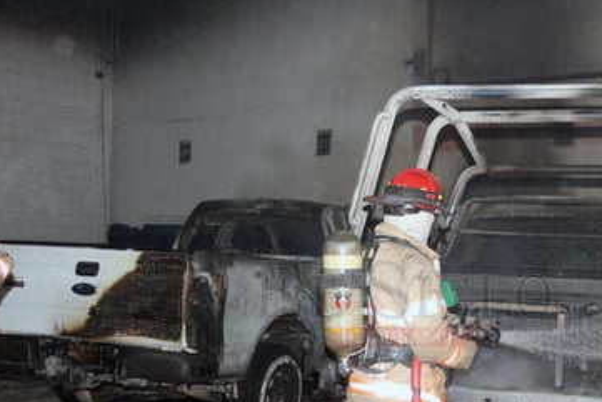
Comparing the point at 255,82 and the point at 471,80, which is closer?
the point at 471,80

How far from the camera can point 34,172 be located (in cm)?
1648

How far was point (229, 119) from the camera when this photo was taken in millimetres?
15848

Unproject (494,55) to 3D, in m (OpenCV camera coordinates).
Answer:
(2.43, -1.81, 12.40)

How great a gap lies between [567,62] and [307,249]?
5.21 meters

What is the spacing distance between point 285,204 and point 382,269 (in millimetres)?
4060

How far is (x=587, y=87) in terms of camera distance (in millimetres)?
4738

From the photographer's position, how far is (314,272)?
7.56 metres

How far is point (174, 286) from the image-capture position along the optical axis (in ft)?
20.8

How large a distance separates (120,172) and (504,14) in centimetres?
782

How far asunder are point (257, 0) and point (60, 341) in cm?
958

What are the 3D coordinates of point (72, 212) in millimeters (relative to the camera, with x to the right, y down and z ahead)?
(-3798, 227, 17031)

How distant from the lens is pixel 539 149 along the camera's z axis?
1214 centimetres

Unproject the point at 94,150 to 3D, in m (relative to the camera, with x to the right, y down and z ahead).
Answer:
(-3.50, -0.82, 17.42)

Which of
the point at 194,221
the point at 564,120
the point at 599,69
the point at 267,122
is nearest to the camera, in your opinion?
the point at 564,120

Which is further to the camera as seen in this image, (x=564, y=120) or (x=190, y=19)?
(x=190, y=19)

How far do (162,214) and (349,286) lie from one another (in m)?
13.1

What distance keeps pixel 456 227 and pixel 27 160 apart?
37.8 ft

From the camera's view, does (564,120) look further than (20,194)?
No

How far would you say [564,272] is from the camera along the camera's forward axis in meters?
5.27

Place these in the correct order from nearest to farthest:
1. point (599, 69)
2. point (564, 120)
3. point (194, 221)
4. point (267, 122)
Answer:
point (564, 120) → point (194, 221) → point (599, 69) → point (267, 122)

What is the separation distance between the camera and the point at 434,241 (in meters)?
6.31

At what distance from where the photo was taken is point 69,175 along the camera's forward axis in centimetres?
1702
